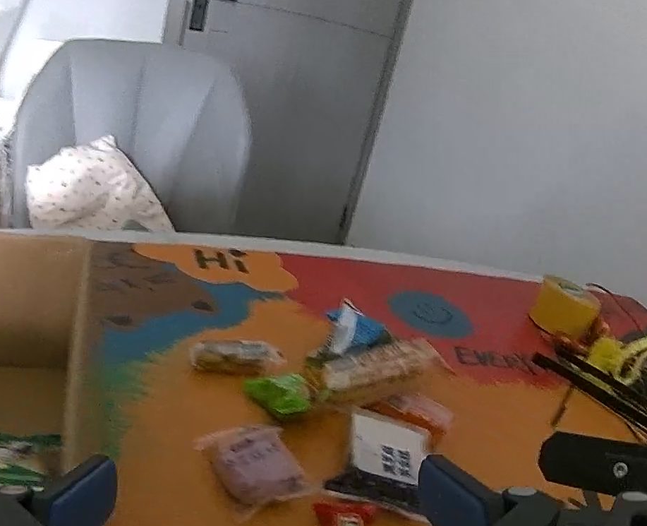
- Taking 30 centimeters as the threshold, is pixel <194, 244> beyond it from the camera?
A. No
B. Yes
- B
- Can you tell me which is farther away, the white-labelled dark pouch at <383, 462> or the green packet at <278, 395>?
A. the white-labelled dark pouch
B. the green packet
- B
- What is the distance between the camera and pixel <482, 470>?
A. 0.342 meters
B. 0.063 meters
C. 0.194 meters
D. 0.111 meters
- A
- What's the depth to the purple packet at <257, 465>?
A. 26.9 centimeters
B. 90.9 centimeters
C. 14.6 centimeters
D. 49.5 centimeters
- A
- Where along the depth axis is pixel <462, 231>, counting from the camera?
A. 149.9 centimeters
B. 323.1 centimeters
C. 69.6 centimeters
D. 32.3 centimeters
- A
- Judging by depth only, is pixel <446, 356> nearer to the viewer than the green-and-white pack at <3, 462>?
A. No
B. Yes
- A
